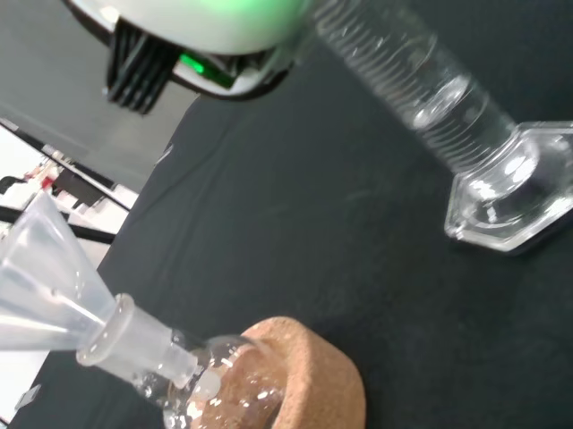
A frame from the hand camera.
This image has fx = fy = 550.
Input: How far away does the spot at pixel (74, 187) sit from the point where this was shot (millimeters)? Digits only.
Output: 4852
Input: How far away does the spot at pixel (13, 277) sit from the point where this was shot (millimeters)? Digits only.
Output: 157
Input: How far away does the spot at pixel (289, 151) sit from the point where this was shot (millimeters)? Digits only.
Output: 433
